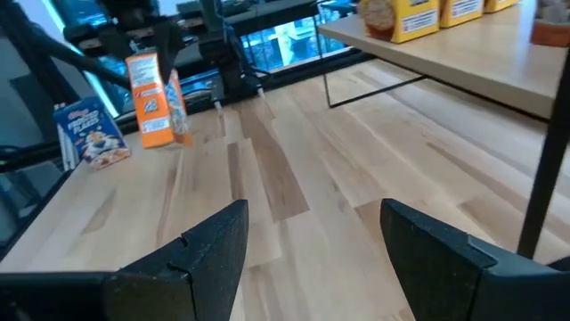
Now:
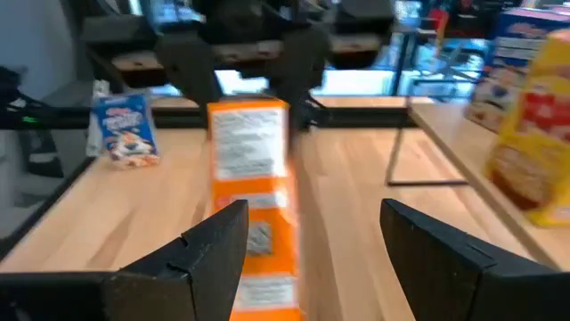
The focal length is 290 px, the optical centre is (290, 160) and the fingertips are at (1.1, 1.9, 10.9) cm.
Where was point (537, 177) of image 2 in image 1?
[385, 9]
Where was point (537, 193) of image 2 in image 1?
[389, 19]
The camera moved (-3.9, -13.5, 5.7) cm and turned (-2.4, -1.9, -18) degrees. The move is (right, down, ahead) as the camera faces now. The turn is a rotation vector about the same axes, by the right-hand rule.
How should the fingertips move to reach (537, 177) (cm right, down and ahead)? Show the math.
Same point in image 1: (385, 9)
Lens distortion: small
Without the rotation = (385, 9) rotated by (2.4, 1.9, 18) degrees = (443, 31)
Parallax in y = 31 - 177 = -146 px
Pixels from centre = 31 - 160 = -129 px
Depth = (focal length × move down - pixels from centre × move ahead) / parallax = (290 × (-13.5) - (-129) × 5.7) / (-146) = (-3915 - (-735.3)) / (-146) = -3179.7 / (-146) = 21.8 cm
Right of the camera ≈ 18.9 cm
Down from the camera ≈ 1.3 cm
From the fingertips = (right, down, depth) - fingertips = (18.9, 1.3, 21.8) - (1.1, 1.9, 10.9) = (17.8, -0.6, 10.9) cm
Between the fingers? no
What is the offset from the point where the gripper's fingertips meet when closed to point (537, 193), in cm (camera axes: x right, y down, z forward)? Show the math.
Same point in image 1: (389, 19)
Lens distortion: small
Without the rotation = (389, 19) rotated by (2.4, 1.9, 18) degrees = (444, 42)
Parallax in y = 42 - 193 = -151 px
Pixels from centre = 42 - 160 = -118 px
Depth = (focal length × move down - pixels from centre × move ahead) / parallax = (290 × (-13.5) - (-118) × 5.7) / (-151) = (-3915 - (-672.6)) / (-151) = -3242.4 / (-151) = 21.5 cm
Right of the camera ≈ 18.6 cm
Down from the camera ≈ 2.5 cm
From the fingertips = (right, down, depth) - fingertips = (18.6, 2.5, 21.5) - (1.1, 1.9, 10.9) = (17.5, 0.6, 10.6) cm
Between the fingers? no
